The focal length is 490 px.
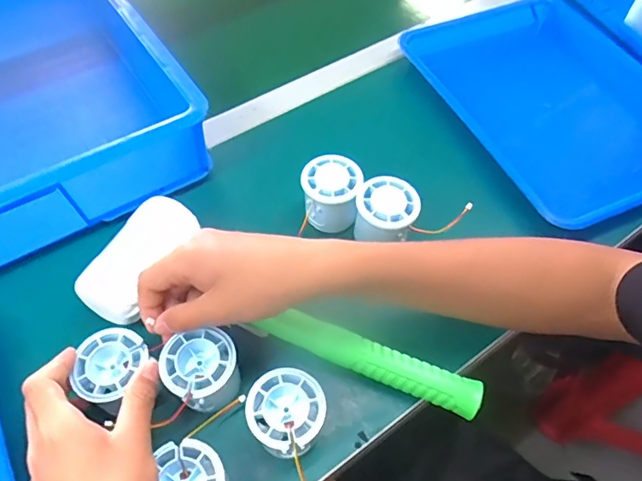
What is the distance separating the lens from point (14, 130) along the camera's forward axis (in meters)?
0.560

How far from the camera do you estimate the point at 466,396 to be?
380mm

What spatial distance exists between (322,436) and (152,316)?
16.1 cm

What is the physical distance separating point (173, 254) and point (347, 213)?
178 millimetres

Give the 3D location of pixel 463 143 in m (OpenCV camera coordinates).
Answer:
(0.156, -0.106, 0.539)

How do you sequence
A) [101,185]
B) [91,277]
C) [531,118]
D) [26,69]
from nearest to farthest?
[91,277], [101,185], [26,69], [531,118]

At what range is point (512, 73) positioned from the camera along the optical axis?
70.0cm

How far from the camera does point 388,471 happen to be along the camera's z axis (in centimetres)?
53.4

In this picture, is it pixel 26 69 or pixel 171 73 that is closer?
pixel 171 73

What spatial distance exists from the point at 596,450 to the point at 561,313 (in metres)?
0.886

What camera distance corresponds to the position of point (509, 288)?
353 mm

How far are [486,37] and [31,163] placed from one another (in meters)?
0.590

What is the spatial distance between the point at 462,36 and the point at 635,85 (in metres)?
0.224

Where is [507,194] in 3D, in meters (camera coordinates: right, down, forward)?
(0.191, -0.048, 0.505)

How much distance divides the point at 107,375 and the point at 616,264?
0.377 meters

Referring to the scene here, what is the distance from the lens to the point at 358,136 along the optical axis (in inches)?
23.22

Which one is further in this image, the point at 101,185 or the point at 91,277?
the point at 101,185

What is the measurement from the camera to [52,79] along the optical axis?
614 millimetres

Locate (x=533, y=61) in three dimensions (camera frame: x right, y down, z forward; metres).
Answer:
(0.295, -0.248, 0.684)

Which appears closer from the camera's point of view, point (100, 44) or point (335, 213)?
point (335, 213)

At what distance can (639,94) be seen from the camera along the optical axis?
610 millimetres

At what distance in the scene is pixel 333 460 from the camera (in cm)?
37.6

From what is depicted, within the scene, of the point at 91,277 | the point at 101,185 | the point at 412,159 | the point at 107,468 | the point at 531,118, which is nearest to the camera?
the point at 107,468
